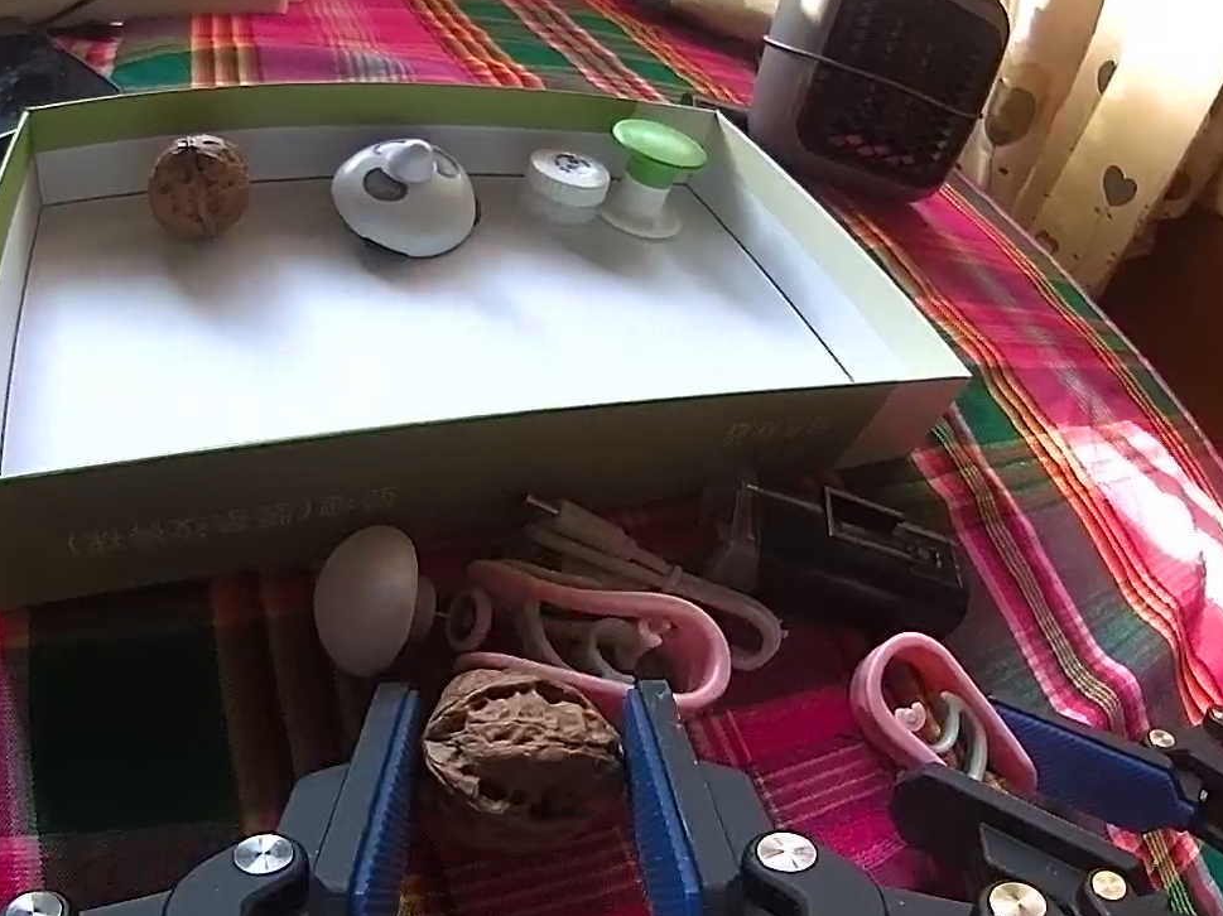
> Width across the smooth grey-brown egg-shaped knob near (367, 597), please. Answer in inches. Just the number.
0.8
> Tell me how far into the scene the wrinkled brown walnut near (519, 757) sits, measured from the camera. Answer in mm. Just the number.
102
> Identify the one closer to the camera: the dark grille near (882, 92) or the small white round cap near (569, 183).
small white round cap
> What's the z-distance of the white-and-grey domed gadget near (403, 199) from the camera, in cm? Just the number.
20.3
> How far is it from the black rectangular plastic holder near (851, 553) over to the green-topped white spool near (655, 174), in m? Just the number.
0.144
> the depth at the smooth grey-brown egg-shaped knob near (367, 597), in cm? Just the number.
12.3
